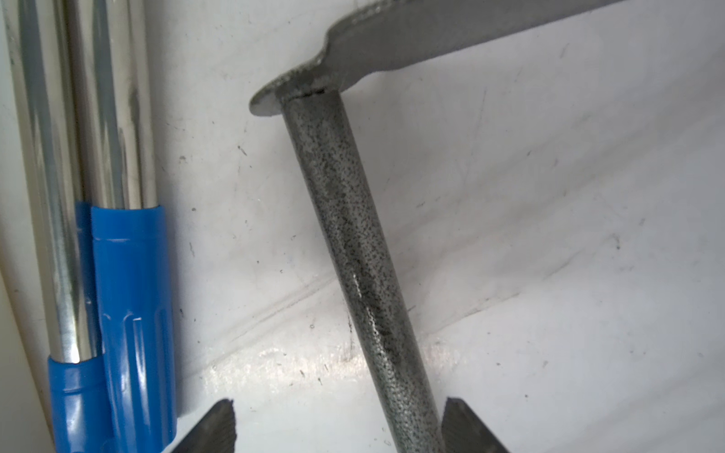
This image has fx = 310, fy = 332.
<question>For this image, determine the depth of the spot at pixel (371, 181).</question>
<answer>Its depth is about 5.3 inches.</answer>
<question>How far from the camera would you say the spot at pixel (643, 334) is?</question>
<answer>The camera is 5.6 inches from the spot at pixel (643, 334).</answer>
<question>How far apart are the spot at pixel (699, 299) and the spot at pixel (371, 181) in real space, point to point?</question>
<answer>~5.8 inches</answer>
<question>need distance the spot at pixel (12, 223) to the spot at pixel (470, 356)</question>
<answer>Somewhere around 9.0 inches.</answer>
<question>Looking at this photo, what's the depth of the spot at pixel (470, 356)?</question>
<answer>Its depth is about 5.7 inches.</answer>
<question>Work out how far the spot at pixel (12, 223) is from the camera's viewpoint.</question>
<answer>Estimated at 5.4 inches.</answer>
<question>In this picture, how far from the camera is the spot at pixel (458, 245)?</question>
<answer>5.5 inches from the camera.</answer>
